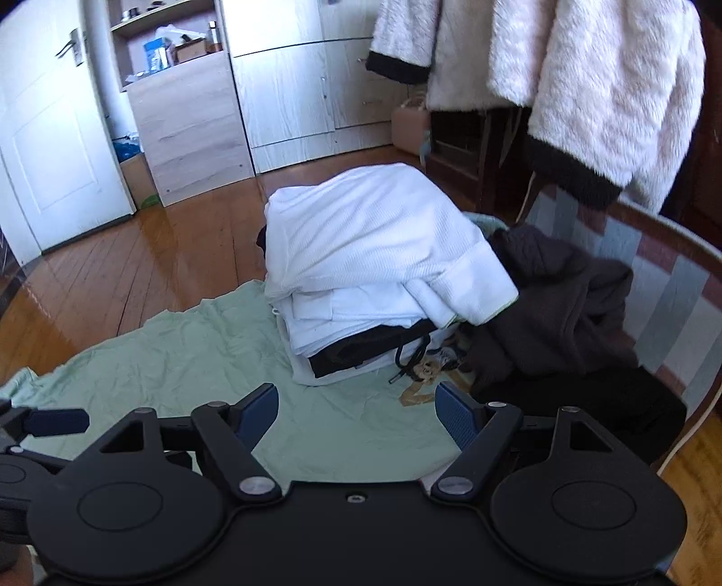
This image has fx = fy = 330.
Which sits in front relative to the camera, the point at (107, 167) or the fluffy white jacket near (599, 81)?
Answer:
fluffy white jacket near (599, 81)
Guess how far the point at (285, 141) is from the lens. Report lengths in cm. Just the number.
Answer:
136.0
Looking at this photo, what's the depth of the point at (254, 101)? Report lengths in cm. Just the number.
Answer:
119.1
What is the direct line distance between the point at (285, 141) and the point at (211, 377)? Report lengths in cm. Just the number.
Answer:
121.0
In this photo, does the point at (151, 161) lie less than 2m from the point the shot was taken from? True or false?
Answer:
True.
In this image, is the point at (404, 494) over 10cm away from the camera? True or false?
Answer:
False.
